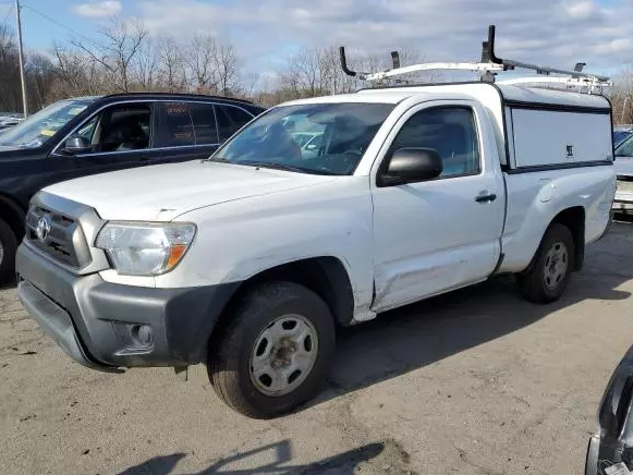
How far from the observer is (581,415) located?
139 inches

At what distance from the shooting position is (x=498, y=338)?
471cm

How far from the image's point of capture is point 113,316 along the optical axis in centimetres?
291

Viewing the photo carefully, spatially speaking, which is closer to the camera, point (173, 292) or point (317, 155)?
point (173, 292)

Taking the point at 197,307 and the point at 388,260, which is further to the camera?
the point at 388,260

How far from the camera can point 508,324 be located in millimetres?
5032

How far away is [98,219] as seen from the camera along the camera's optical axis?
3065 mm

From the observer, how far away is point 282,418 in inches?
135

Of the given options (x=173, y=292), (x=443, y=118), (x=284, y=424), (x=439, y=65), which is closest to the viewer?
(x=173, y=292)

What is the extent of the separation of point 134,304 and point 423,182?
79.6 inches

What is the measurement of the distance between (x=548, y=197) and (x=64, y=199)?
375cm

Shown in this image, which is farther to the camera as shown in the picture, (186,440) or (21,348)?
(21,348)

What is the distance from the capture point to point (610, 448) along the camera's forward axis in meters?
2.12

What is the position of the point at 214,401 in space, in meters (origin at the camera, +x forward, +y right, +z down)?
(3.60, -0.62, 0.99)

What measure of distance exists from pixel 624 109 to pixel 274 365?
126 feet

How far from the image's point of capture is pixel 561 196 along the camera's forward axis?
203 inches

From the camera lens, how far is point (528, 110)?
4.93 metres

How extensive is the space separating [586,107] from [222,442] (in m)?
4.56

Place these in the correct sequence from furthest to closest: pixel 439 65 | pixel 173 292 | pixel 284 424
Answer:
pixel 439 65
pixel 284 424
pixel 173 292

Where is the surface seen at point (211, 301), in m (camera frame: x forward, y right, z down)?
(2.95, -0.52, 0.31)

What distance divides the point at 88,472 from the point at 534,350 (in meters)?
3.18

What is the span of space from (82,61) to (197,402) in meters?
18.3

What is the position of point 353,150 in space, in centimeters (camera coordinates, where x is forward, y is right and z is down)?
(380, 24, -55)
